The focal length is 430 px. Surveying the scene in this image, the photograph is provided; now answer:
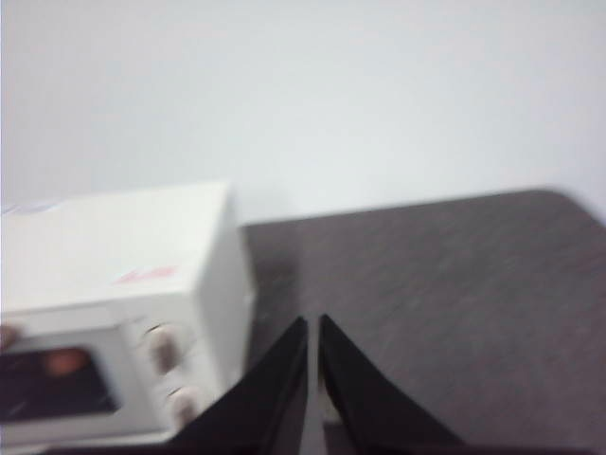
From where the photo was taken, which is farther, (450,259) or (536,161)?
(536,161)

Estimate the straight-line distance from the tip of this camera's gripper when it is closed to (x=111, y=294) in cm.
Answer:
26.8

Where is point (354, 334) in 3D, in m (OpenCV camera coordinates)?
(0.057, 0.139, 0.551)

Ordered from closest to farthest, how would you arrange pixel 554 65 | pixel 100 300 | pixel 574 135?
pixel 100 300, pixel 554 65, pixel 574 135

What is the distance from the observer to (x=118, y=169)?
2.498 ft

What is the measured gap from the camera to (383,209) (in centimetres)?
82.6

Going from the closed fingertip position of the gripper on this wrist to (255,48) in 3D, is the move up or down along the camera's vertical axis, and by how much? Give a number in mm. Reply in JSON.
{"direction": "up", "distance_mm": 309}

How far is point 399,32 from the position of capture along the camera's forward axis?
0.674m

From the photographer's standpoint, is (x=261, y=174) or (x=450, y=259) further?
(x=261, y=174)

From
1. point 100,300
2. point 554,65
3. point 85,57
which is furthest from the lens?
point 554,65

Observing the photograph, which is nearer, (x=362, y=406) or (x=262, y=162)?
(x=362, y=406)

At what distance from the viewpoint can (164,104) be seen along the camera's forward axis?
27.97 inches

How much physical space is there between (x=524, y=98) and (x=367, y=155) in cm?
28.0

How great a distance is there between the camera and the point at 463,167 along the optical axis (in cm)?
79.6

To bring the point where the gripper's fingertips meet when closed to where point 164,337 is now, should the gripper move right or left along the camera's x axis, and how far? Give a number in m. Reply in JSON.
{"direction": "left", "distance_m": 0.118}

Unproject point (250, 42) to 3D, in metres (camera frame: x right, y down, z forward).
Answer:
(-0.094, -0.288, 0.670)

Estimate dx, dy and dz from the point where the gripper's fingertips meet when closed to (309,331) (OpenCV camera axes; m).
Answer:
(-0.003, 0.109, 0.439)

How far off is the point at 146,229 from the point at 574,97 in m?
0.730

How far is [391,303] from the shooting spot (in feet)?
1.944

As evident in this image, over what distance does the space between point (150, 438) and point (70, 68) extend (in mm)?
566

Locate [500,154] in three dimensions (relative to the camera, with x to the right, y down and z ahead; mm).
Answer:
(348, -132, 786)

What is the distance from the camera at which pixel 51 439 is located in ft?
1.392

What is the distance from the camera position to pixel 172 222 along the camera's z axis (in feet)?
1.410

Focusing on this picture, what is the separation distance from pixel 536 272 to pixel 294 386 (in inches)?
24.69

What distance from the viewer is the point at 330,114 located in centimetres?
73.2

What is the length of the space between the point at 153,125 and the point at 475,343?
59.8 centimetres

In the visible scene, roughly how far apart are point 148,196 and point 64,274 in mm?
145
